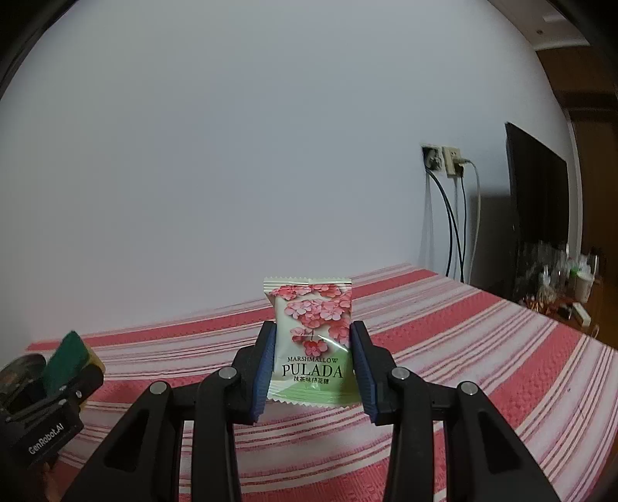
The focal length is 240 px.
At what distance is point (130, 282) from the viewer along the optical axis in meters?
0.398

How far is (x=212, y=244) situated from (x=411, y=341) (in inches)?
15.49

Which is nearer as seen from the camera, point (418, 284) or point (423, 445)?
point (423, 445)

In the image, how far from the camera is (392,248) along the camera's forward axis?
58.9 centimetres

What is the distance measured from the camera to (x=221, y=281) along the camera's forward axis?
0.467 m

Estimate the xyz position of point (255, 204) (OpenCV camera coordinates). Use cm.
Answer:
(-10.9, -11.7, 45.6)

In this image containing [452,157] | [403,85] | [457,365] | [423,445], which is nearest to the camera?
[423,445]

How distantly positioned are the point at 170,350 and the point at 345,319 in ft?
1.244

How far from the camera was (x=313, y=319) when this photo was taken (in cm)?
11.4

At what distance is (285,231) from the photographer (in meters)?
0.489

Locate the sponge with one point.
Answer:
[64,359]

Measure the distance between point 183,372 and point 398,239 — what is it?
557 mm

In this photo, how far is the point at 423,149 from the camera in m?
0.561

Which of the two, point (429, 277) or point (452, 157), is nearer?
point (429, 277)

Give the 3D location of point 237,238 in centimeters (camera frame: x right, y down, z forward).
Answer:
(-14.5, -5.2, 45.9)

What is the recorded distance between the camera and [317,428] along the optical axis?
0.643ft

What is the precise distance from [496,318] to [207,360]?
46.4 cm

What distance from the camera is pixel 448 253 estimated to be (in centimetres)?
67.1

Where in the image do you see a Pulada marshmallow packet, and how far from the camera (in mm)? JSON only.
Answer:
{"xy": [311, 340], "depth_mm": 109}

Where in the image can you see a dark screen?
(537, 193)
